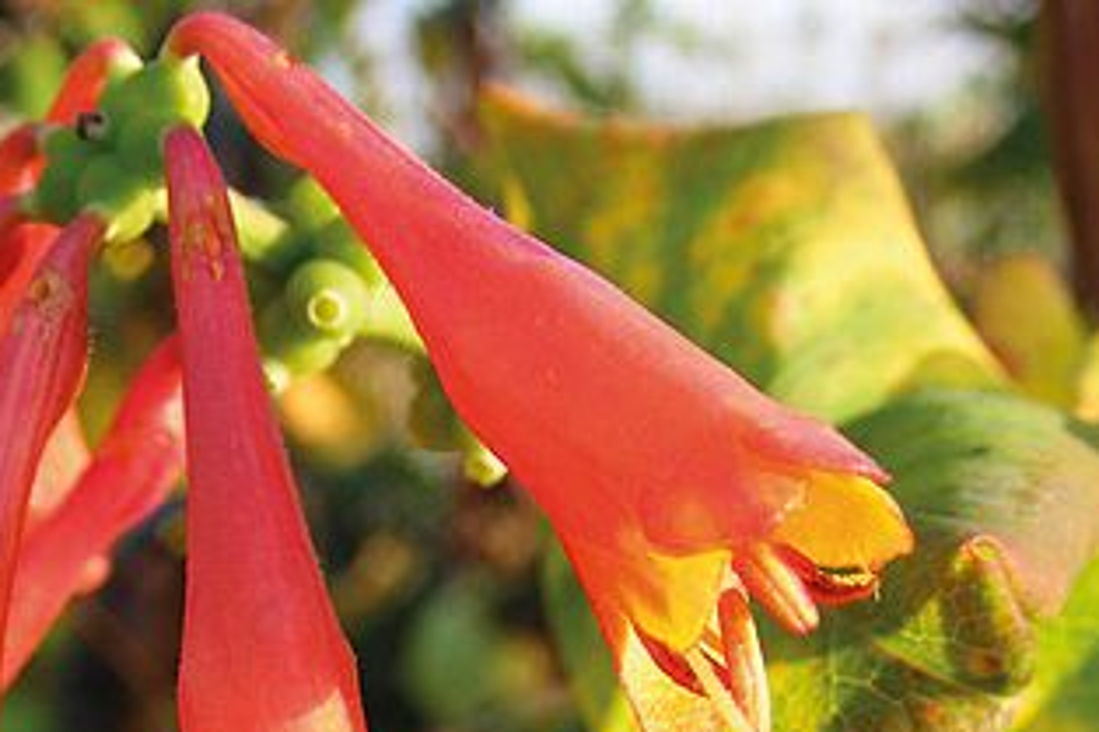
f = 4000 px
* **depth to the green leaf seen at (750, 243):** 21.6 centimeters
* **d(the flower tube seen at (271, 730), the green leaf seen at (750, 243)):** 6.3 centimeters
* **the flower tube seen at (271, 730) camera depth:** 16.5 centimeters
